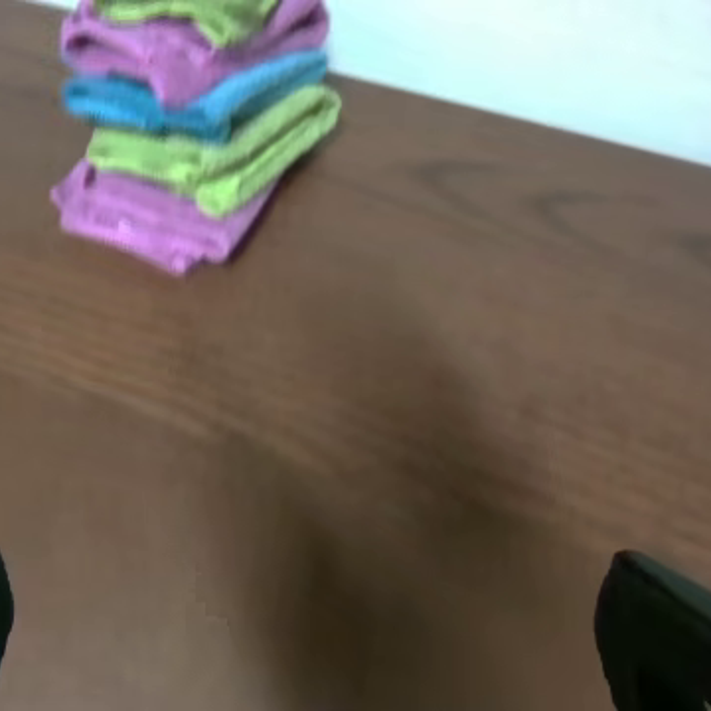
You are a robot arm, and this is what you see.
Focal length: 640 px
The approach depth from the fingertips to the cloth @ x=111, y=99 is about 0.331 meters.
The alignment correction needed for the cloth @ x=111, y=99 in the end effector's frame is 0.110 meters to the left and 0.043 meters up.
